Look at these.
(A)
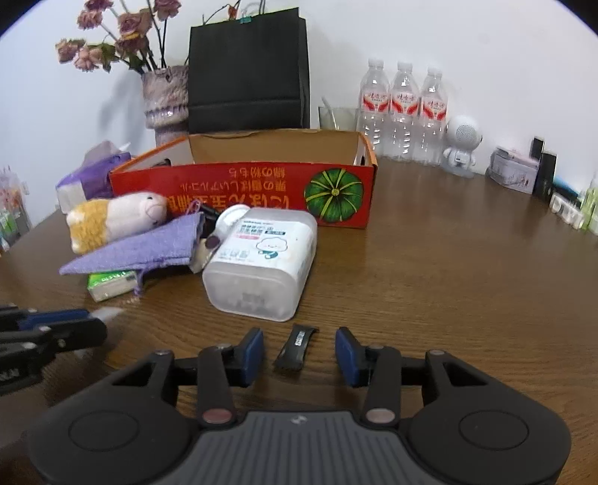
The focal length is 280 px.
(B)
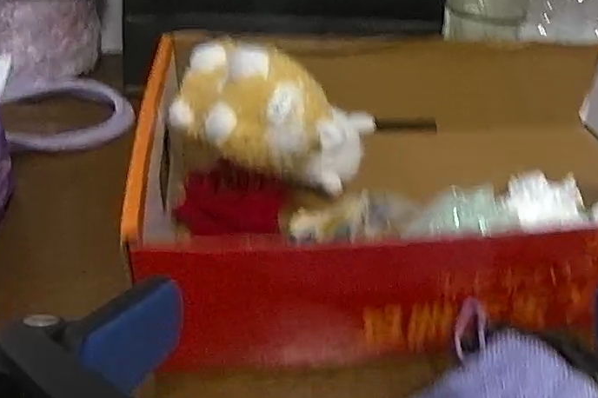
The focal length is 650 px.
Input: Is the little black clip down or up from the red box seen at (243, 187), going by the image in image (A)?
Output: down
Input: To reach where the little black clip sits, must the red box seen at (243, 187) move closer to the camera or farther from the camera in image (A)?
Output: closer
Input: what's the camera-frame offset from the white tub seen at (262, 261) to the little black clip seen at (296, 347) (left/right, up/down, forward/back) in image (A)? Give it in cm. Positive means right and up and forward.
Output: 2.1, -5.1, -1.1
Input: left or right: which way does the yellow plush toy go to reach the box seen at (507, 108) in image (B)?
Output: right
